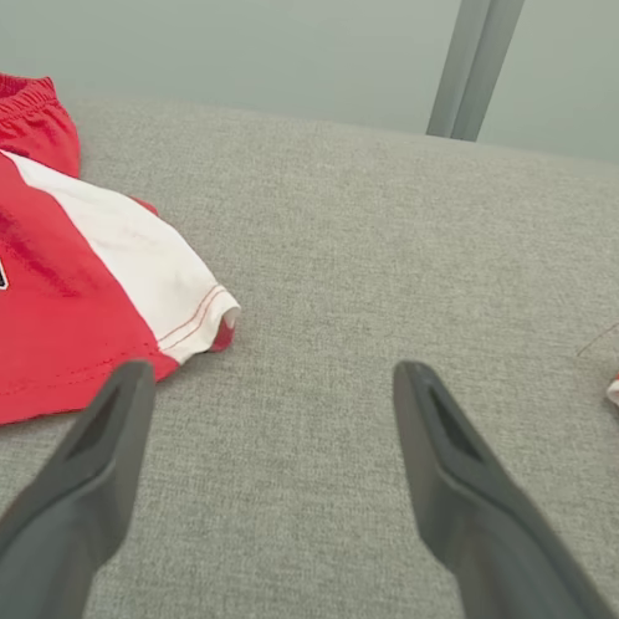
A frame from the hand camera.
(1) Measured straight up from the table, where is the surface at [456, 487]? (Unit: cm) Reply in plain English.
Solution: Its height is 10.3cm.
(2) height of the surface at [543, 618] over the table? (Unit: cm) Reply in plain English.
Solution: It's 10.7cm up.
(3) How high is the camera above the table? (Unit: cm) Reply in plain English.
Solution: The camera is at 16.9cm.
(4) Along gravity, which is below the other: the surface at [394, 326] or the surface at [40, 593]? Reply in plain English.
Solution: It's the surface at [394, 326].
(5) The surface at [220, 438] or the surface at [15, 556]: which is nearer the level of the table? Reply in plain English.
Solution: The surface at [220, 438] is lower.
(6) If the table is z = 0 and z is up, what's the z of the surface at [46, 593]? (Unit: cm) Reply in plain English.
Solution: It's 10.0cm up.
